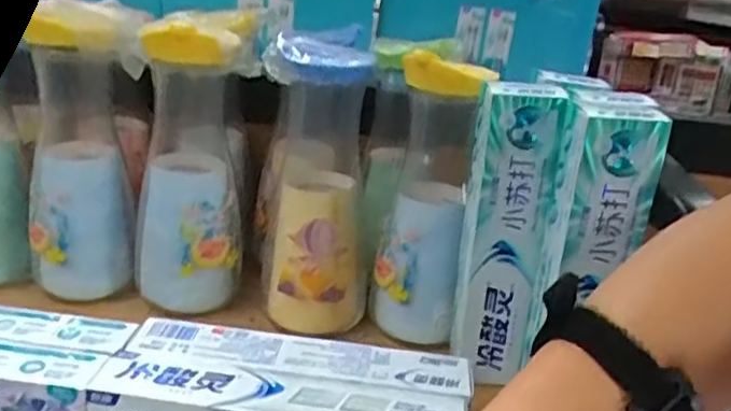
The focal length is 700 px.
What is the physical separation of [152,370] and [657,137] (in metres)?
0.335

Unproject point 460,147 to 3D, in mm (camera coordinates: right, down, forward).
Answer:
(85, -52, 633)

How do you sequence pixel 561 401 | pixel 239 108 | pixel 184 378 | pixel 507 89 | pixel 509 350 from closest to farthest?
1. pixel 561 401
2. pixel 184 378
3. pixel 507 89
4. pixel 509 350
5. pixel 239 108

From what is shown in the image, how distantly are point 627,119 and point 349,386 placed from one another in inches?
9.21

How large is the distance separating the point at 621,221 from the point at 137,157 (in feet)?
1.396

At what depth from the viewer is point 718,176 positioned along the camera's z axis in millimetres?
674

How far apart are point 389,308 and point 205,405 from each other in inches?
8.34

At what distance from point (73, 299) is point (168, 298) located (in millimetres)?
82

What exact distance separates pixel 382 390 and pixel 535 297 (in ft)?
0.431

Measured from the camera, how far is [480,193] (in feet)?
1.600

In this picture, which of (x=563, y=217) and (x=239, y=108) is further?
(x=239, y=108)

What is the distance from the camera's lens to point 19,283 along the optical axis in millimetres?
611

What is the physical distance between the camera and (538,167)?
47.5cm

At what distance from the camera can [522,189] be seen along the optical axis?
1.584ft

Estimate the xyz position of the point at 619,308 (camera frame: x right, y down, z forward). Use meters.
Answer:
(0.108, 0.044, 0.298)

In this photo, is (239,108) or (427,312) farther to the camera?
(239,108)

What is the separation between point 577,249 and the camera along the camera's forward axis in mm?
449

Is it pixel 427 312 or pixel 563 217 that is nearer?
pixel 563 217

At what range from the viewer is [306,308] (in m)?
0.571

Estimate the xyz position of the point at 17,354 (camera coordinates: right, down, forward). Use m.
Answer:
(-0.219, 0.094, 0.441)

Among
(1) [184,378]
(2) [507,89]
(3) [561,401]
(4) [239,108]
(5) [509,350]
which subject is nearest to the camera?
(3) [561,401]

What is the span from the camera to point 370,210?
65.5cm

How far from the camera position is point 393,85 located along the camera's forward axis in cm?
62.5
